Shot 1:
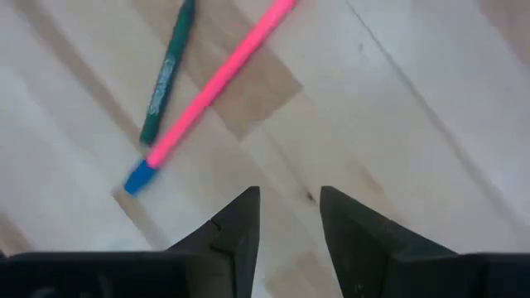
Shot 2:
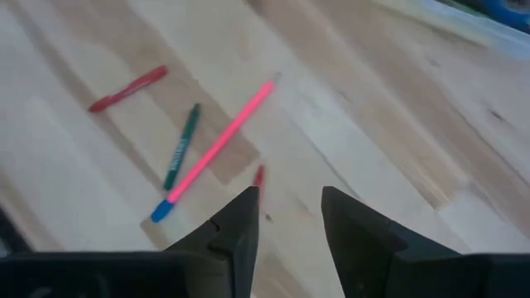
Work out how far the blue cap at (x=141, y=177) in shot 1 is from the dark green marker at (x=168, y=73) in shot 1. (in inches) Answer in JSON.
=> {"result_in": 2.4}
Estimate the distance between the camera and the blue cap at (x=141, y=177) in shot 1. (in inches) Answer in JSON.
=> {"result_in": 6.1}
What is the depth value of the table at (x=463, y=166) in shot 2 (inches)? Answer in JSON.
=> {"result_in": 9.7}
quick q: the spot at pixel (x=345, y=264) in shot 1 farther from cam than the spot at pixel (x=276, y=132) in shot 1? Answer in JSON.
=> {"result": false}
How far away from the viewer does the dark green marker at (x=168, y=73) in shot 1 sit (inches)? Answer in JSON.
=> {"result_in": 5.7}
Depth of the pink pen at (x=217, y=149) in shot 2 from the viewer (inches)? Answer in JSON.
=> {"result_in": 10.1}
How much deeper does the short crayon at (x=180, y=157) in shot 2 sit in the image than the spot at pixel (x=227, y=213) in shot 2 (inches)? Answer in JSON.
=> {"result_in": 7.0}
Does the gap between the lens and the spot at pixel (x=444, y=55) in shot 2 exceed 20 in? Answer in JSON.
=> {"result": false}
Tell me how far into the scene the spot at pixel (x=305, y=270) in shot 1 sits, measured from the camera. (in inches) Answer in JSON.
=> {"result_in": 6.0}
